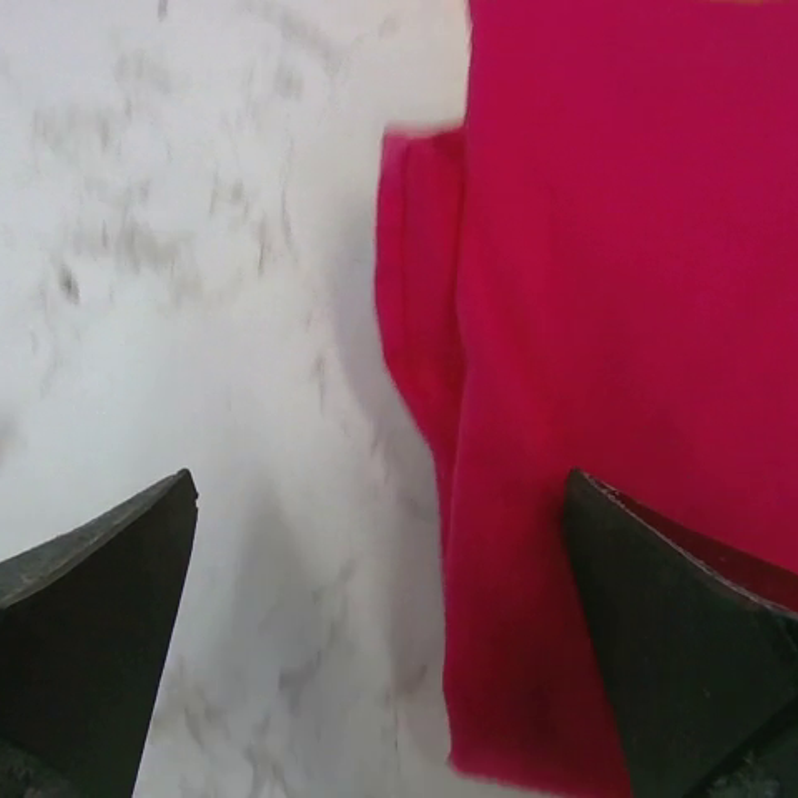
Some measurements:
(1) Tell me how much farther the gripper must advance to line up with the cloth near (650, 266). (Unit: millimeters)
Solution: 44
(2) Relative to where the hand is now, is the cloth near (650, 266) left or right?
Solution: right
